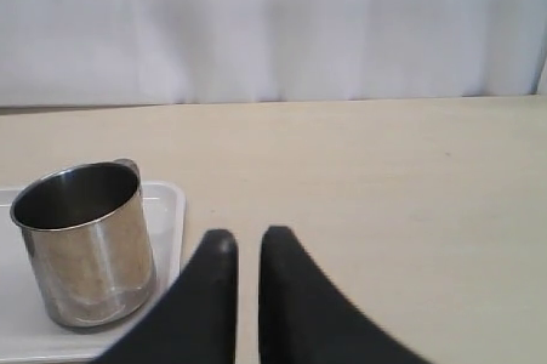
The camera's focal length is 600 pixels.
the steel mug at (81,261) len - 10.8 centimeters
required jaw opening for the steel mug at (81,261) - 7.4 centimeters
